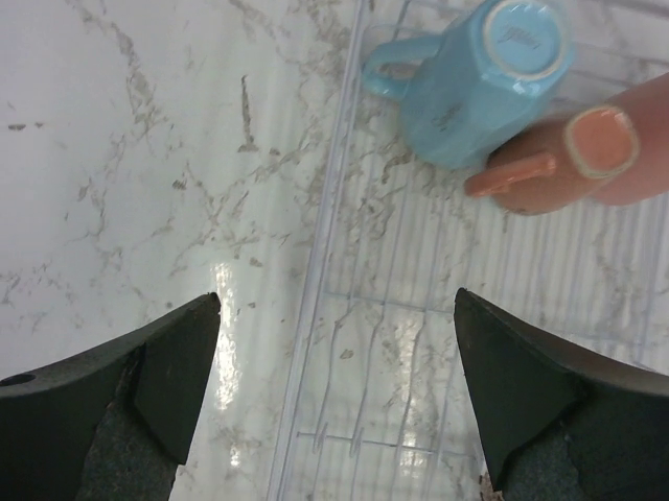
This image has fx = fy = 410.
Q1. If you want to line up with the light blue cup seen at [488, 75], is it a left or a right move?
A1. Right

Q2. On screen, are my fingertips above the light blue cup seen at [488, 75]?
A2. No

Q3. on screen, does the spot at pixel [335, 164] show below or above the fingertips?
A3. Above

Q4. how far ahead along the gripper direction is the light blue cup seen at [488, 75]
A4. 12.7 cm

